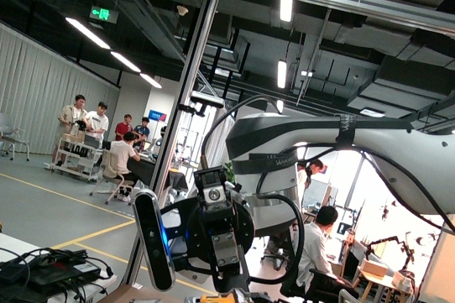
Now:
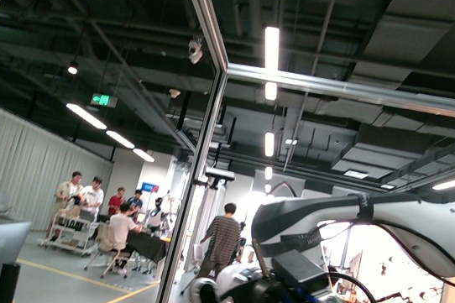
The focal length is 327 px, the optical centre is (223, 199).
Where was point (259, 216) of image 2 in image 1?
moved
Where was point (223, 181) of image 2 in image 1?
[212, 108]
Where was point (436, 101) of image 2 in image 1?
out of view
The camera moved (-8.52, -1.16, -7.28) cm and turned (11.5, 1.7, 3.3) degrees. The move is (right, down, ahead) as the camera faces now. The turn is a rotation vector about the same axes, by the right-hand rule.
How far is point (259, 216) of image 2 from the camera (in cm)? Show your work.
In image 1: it moved, so can't triangulate
Depth ≈ 50.5 cm
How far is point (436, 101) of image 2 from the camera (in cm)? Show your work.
In image 1: out of view, so can't triangulate
Depth ≈ 114.9 cm
